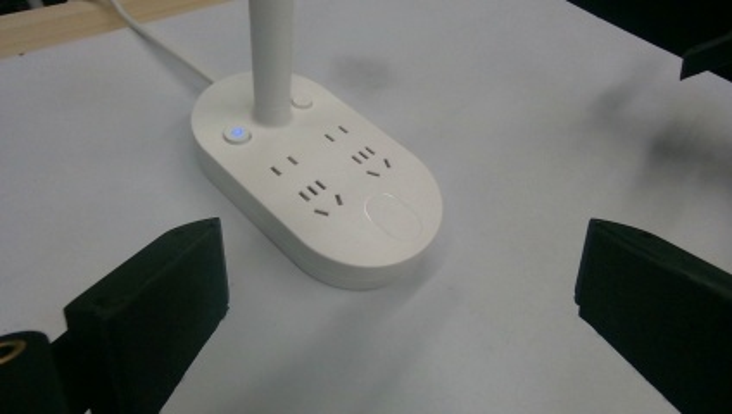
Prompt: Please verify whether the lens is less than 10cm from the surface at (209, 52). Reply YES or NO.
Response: NO

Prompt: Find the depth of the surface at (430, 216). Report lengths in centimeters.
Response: 21.9

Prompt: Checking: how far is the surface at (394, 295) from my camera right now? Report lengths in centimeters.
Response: 21.8

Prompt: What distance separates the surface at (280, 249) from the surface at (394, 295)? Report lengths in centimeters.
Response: 7.1

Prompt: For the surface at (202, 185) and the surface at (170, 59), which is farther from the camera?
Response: surface at (170, 59)

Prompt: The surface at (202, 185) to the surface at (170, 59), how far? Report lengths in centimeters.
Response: 13.5

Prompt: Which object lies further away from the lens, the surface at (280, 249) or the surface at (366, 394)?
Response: surface at (280, 249)

